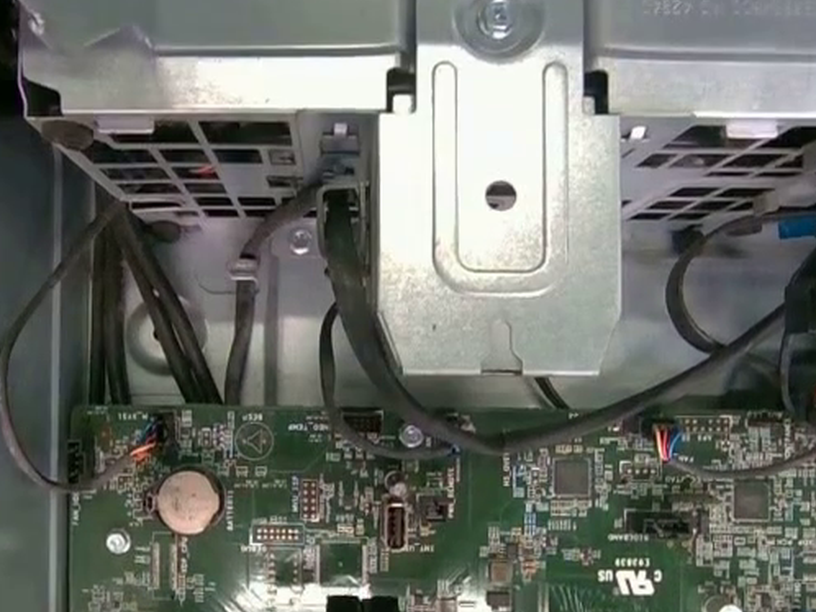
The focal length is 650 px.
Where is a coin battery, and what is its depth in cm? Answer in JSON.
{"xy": [189, 499], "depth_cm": 20.4}
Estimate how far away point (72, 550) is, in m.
0.210
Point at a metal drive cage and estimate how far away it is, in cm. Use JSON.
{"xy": [503, 220], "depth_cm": 12.8}
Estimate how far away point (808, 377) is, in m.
0.209
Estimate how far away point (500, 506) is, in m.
0.209
